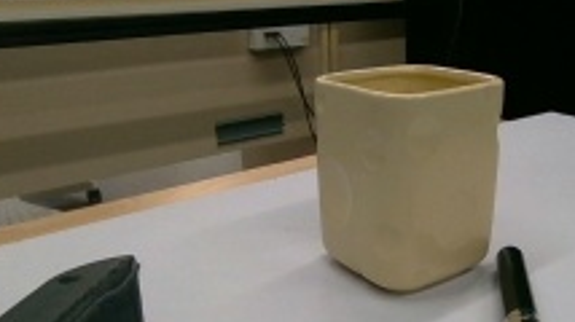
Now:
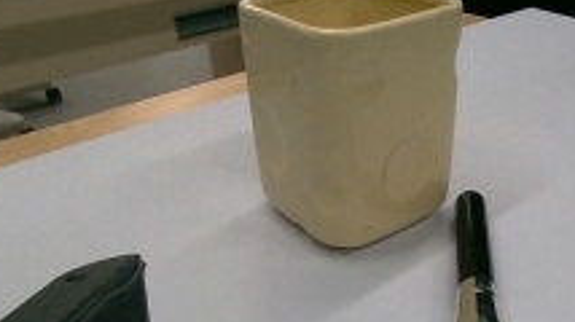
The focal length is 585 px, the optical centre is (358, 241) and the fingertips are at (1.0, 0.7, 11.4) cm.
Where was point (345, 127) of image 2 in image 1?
[406, 176]
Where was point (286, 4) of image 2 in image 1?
[352, 82]
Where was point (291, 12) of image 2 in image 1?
[359, 84]
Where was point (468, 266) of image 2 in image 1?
[513, 302]
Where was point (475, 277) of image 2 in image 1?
[519, 309]
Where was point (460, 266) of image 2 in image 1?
[505, 306]
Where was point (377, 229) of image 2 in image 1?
[429, 274]
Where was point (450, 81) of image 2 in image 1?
[493, 146]
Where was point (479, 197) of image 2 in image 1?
[518, 252]
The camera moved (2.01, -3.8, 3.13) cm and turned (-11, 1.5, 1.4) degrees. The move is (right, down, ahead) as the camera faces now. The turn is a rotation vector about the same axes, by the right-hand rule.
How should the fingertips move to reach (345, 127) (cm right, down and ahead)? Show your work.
In image 1: (406, 176)
Lens distortion: small
With the camera's turn undone = (406, 176) rotated by (11, -1.5, -1.4) degrees = (389, 58)
Parallax in y = 58 − 127 = -69 px
Pixels from centre = 58 − 241 = -183 px
Depth = (focal length × move down − pixels from centre × move ahead) / parallax = (585 × (-3.8) − (-183) × 3.13) / (-69) = (-2223 − (-572.79)) / (-69) = -1650.21 / (-69) = 23.9 cm
Right of the camera = (x − centre x) × depth / focal length = (345 − 358) × 23.9 / 585 = -0.5 cm
Down from the camera = (y − centre y) × depth / focal length = (127 − 241) × 23.9 / 585 = -4.7 cm
From the fingertips = (right, down, depth) − fingertips = (-0.5, -4.7, 23.9) − (1.0, 0.7, 11.4) = (-1.5, -5.4, 12.5) cm
Would closing now pinch that exact spot? no
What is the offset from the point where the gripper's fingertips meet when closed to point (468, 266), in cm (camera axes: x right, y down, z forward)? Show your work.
In image 1: (513, 302)
Lens distortion: small
With the camera's turn undone = (513, 302) rotated by (11, -1.5, -1.4) degrees = (497, 186)
Parallax in y = 186 − 266 = -80 px
Pixels from centre = 186 − 241 = -55 px
Depth = (focal length × move down − pixels from centre × move ahead) / parallax = (585 × (-3.8) − (-55) × 3.13) / (-80) = (-2223 − (-172.15)) / (-80) = -2050.85 / (-80) = 25.6 cm
Right of the camera = (x − centre x) × depth / focal length = (468 − 358) × 25.6 / 585 = 4.8 cm
Down from the camera = (y − centre y) × depth / focal length = (266 − 241) × 25.6 / 585 = 1.1 cm
From the fingertips = (right, down, depth) − fingertips = (4.8, 1.1, 25.6) − (1.0, 0.7, 11.4) = (3.8, 0.4, 14.2) cm
Would closing now pinch that exact spot? no
